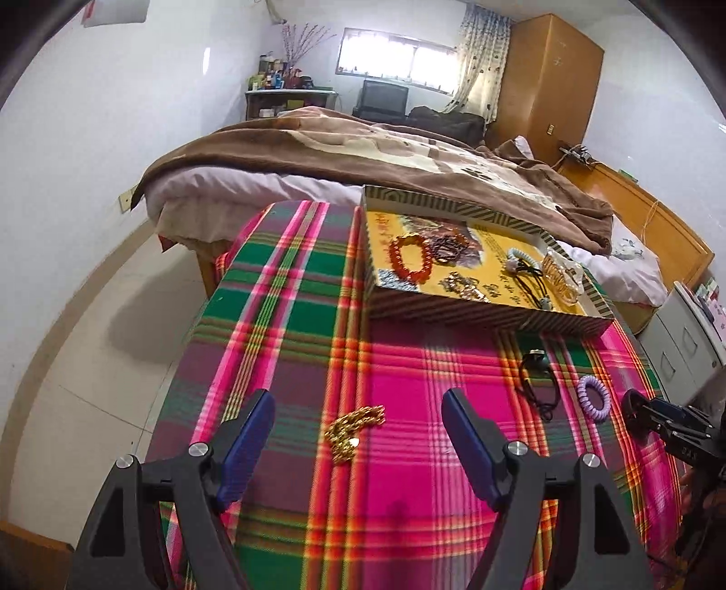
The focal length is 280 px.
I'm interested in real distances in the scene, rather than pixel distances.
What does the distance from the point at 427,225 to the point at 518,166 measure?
1561mm

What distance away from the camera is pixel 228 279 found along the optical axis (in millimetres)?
237

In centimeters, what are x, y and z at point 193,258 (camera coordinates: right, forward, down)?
(-71.5, 103.7, -25.4)

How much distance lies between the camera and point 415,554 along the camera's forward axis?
0.357 ft

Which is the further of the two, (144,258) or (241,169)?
(144,258)

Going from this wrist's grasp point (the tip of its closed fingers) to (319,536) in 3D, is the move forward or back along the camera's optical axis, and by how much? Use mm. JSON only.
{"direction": "back", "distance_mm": 18}

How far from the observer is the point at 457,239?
0.338 m

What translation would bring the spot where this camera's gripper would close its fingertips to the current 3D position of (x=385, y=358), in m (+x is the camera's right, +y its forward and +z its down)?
(0.019, 0.074, -0.005)

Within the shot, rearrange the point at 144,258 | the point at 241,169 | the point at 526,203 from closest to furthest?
the point at 241,169, the point at 526,203, the point at 144,258

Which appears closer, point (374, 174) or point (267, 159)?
point (267, 159)

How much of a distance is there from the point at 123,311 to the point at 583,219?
1.927 m

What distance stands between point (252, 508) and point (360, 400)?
0.319ft

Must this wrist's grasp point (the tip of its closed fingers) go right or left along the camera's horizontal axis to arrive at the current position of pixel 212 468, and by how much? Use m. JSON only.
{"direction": "left", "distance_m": 0.043}

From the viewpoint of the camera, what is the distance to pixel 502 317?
0.751ft

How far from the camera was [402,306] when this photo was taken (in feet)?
0.716

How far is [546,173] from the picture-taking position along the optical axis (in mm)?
1260

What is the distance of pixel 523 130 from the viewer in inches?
58.62

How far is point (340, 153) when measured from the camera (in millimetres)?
723

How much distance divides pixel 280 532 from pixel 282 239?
27.7 centimetres

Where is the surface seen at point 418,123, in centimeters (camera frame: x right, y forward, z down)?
(50.1, 190.7, -164.6)

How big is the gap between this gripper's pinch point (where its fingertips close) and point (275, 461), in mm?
67

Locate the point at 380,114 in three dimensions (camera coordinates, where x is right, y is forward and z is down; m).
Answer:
(0.195, 2.035, -1.839)

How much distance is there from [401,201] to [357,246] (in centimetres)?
13.3

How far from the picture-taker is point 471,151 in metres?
1.548

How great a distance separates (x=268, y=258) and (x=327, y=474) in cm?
20.9

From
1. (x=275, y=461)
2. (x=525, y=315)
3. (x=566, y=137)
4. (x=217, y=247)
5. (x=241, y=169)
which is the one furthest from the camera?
(x=566, y=137)

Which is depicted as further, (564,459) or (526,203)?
(526,203)
